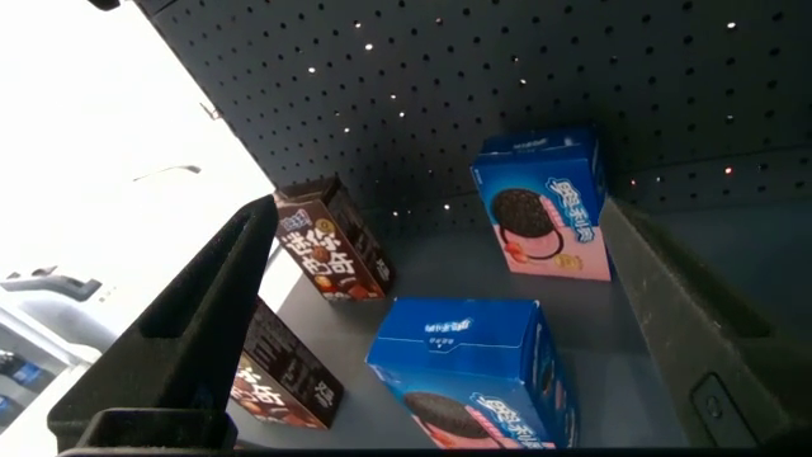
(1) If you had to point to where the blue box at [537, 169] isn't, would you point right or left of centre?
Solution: Left.
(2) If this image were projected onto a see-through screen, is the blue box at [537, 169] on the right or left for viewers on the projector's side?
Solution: Right.
